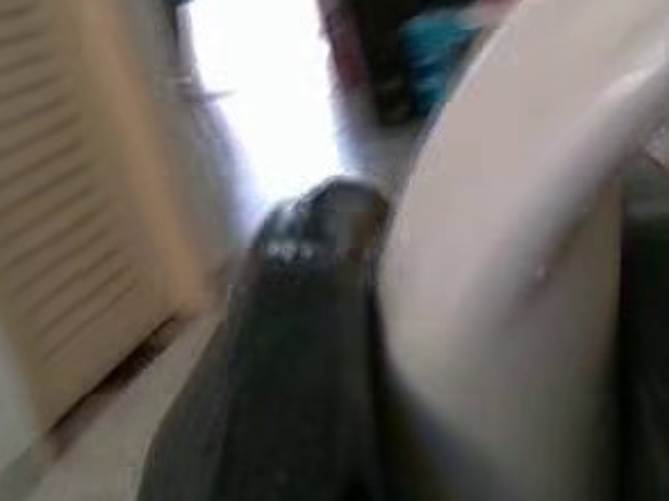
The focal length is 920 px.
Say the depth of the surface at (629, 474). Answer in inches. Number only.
2.5
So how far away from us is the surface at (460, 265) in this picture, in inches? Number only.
2.4
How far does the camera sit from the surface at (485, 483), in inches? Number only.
2.7
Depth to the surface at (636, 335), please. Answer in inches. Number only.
2.5
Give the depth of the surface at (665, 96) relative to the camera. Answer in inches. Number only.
2.2
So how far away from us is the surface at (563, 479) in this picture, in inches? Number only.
2.7
